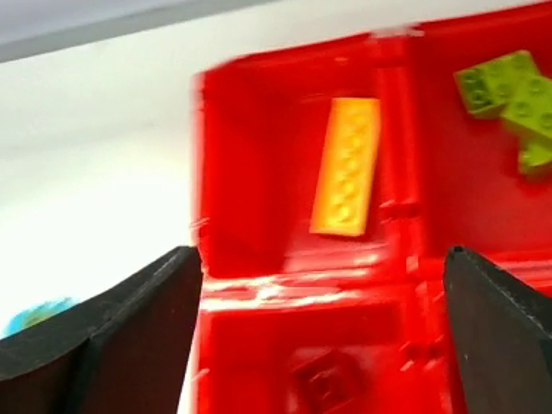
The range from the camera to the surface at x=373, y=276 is 11.3 inches.
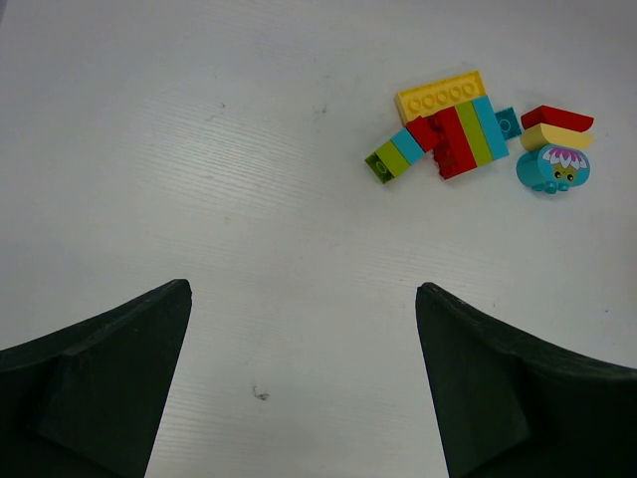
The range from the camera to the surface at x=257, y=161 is 14.2 inches.
